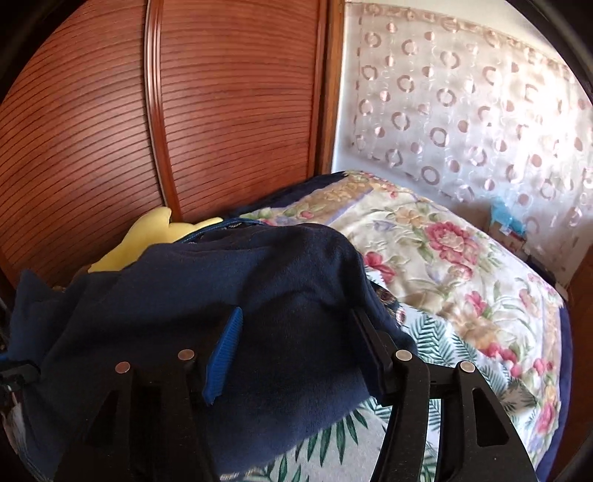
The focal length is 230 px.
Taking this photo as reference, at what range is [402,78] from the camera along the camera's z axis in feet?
3.687

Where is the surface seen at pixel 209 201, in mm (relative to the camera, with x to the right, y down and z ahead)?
(-295, -180, 739)

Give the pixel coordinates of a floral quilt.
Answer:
(445, 260)

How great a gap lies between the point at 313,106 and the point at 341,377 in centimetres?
102.3

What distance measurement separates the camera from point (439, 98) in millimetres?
1032

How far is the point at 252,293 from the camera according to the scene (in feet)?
0.396

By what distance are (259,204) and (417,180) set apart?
127.1 cm

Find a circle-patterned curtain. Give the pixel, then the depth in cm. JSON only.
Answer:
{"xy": [463, 122], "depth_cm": 100.5}

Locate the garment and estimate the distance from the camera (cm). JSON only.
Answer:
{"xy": [230, 289], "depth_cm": 12.2}

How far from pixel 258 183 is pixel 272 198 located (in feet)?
0.315

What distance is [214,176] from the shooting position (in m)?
0.705

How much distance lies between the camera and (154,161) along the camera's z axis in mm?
520

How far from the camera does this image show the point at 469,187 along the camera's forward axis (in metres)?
1.193

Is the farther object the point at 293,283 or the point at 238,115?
the point at 238,115

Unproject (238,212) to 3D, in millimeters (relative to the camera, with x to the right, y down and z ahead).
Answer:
(-193, -140, 755)

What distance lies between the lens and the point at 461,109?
3.161 feet

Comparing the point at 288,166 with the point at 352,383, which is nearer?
the point at 352,383

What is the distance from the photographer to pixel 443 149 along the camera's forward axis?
3.971 ft

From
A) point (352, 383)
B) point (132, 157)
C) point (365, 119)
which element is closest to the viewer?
point (352, 383)

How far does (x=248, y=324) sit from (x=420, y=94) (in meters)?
1.731
